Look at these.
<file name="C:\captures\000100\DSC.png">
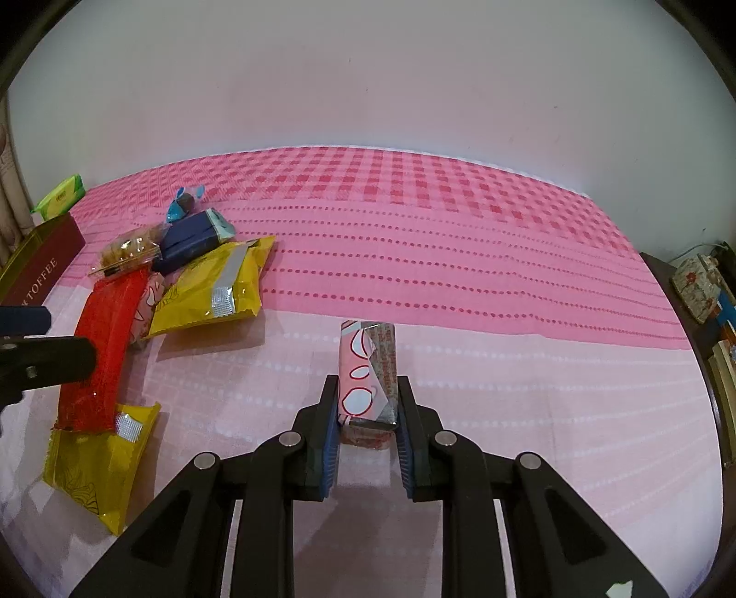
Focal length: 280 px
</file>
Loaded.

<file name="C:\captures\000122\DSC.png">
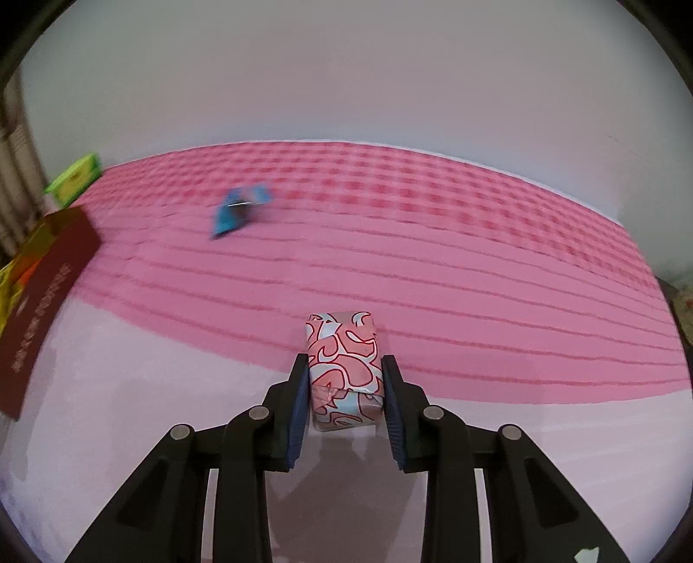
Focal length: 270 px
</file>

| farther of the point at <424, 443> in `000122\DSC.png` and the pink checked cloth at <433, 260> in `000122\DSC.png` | The pink checked cloth at <433, 260> in `000122\DSC.png`. |
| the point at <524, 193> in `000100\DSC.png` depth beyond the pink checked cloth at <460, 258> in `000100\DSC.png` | 10cm. |
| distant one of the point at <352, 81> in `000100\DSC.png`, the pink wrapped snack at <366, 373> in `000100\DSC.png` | The point at <352, 81> in `000100\DSC.png`. |
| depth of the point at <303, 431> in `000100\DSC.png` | 8cm. |
